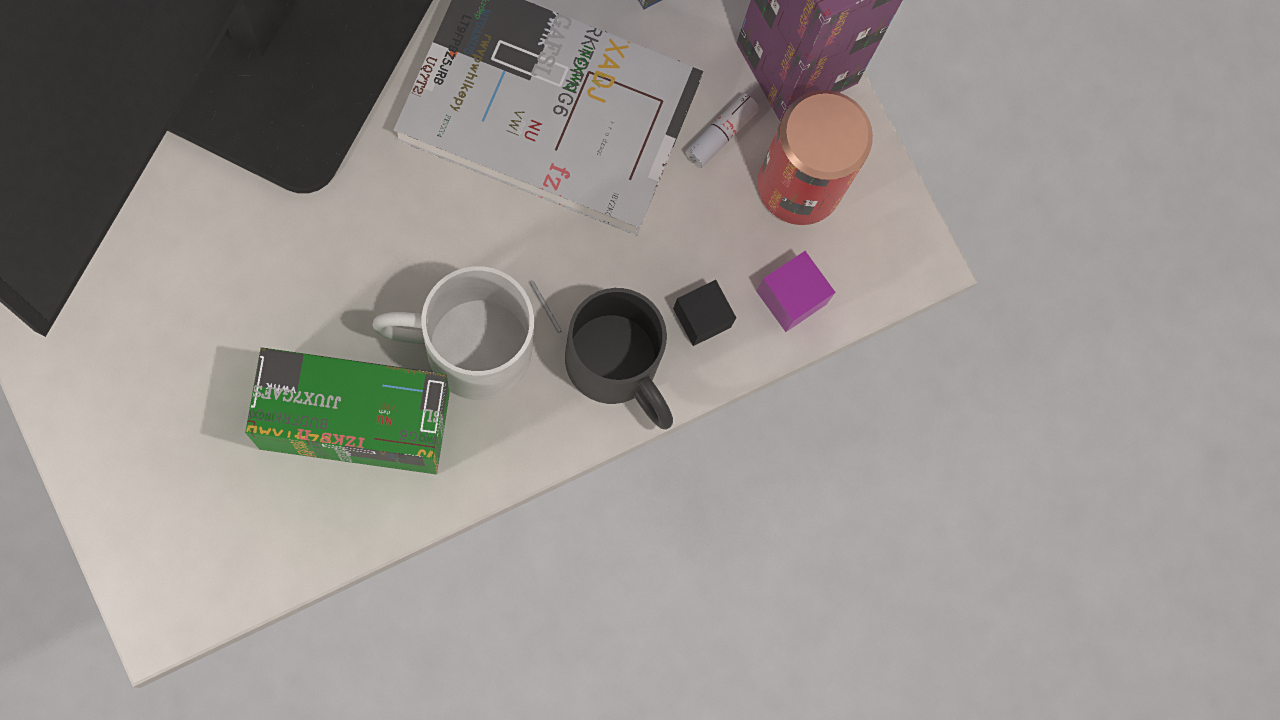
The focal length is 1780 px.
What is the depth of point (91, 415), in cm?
129.0
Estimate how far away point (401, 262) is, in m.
1.330
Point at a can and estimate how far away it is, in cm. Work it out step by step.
Pixel: (814, 157)
Edge pixels: (774, 138), (854, 178)
Size in the image = sqrt((854 - 774)^2 + (178 - 138)^2) = 89 px
Physical size: about 6.2 cm
Distance from the camera = focal length * physical size / size in the image = 1780 * 6.2 / 89 = 124.0 cm
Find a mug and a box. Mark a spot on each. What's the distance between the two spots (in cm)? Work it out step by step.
Mug: pixel (471, 331), depth: about 131.9 cm
Box: pixel (348, 410), depth: about 122.9 cm
Difference in the image plane: about 9.5 cm
Depth difference = 131.9 - 122.9 = 9.0 cm
Total distance = sqrt(difference in the image plane^2 + depth difference^2) = sqrt(9.5^2 + 9.0^2) = 13.1 cm
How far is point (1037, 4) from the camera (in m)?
2.238
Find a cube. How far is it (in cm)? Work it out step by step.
Pixel: (704, 312)
Edge pixels: (681, 324), (727, 301)
Size in the image = sqrt((727 - 681)^2 + (324 - 301)^2) = 51 px
Physical size: about 3.8 cm
Distance from the camera = focal length * physical size / size in the image = 1780 * 3.8 / 51 = 132.6 cm
